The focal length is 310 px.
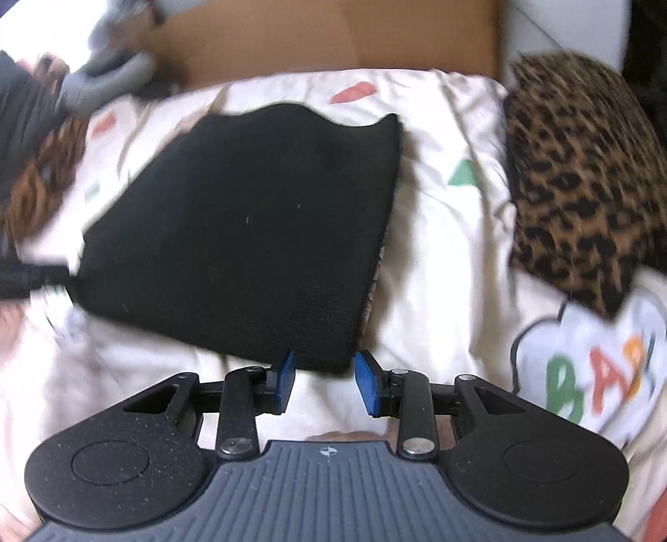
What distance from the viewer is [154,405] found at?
0.073m

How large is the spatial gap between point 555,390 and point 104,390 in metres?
0.342

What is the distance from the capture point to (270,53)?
496 millimetres

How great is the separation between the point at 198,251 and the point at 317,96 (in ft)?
1.042

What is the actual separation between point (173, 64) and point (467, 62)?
2.443 feet

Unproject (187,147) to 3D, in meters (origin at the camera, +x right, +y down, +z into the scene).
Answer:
(-0.166, -0.159, 0.311)

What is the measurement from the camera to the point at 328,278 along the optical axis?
0.200 m

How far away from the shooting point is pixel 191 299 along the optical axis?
216mm

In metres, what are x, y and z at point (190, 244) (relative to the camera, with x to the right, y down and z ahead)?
(-0.116, -0.032, 0.240)

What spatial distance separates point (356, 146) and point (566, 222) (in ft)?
0.641

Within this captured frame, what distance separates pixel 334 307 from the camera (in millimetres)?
190

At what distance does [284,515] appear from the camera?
0.125 ft

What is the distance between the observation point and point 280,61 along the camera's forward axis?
505 millimetres

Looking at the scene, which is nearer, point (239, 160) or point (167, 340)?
point (167, 340)

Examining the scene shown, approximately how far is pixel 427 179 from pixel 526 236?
0.106m

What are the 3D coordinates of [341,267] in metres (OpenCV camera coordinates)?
(0.008, -0.010, 0.201)

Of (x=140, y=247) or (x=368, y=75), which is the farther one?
(x=368, y=75)

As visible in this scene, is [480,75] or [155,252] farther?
[480,75]

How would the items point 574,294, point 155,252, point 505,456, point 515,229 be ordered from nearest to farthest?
point 505,456 → point 574,294 → point 515,229 → point 155,252

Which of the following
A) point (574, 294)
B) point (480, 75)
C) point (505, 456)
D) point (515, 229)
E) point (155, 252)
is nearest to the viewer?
point (505, 456)

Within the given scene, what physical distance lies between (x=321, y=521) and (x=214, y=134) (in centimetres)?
36.5

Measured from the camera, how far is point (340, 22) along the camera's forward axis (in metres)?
0.380

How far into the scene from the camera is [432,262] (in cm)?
21.3
